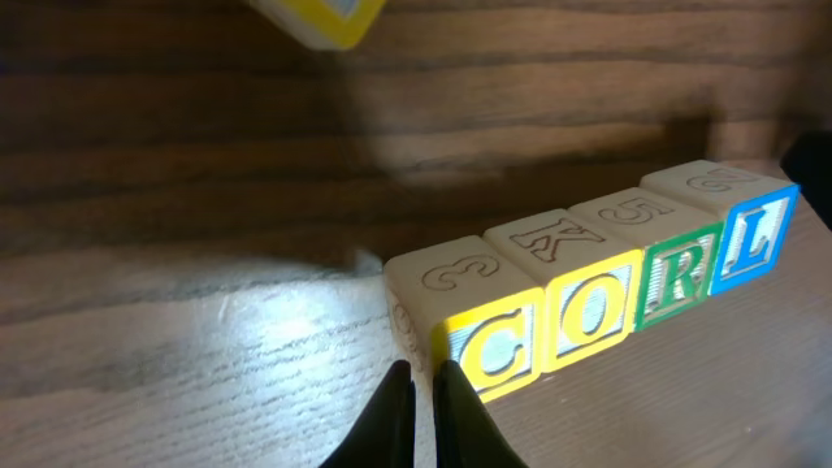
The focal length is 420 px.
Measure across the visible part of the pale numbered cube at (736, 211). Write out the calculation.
Physical span: about 4.0 cm
Endpoints: (703, 160), (773, 268)
Span in pixels = sqrt((773 - 703)^2 + (268 - 160)^2) = 129 px
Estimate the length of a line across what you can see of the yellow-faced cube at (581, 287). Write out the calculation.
Physical span: about 4.0 cm
Endpoints: (548, 213), (607, 345)
Span in pixels = sqrt((607 - 548)^2 + (345 - 213)^2) = 145 px
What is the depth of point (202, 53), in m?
0.080
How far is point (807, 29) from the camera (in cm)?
14.3
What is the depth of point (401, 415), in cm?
7.2
